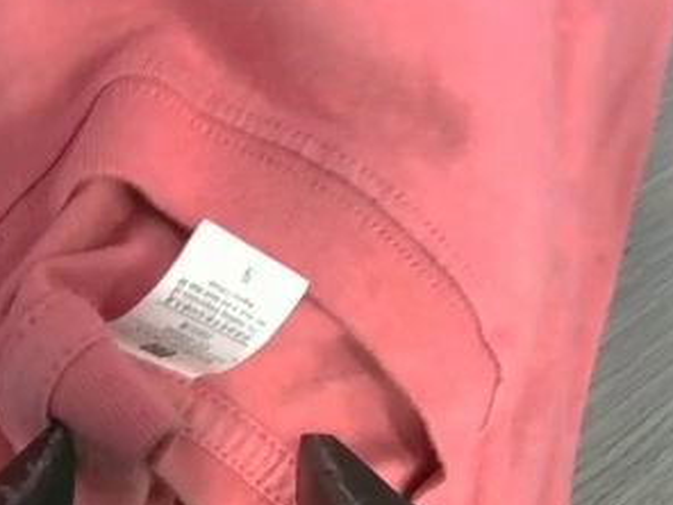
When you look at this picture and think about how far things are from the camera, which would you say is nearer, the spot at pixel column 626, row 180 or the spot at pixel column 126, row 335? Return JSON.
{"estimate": "spot at pixel column 126, row 335"}
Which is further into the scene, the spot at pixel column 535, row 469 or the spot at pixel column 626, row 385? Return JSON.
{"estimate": "spot at pixel column 626, row 385"}
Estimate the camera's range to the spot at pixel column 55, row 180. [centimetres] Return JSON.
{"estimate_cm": 14.4}
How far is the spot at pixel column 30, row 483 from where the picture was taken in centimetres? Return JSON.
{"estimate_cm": 10.7}
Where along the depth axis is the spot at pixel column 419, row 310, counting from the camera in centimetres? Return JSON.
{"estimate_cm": 16.9}
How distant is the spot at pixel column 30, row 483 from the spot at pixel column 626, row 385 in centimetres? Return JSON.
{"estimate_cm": 21.7}
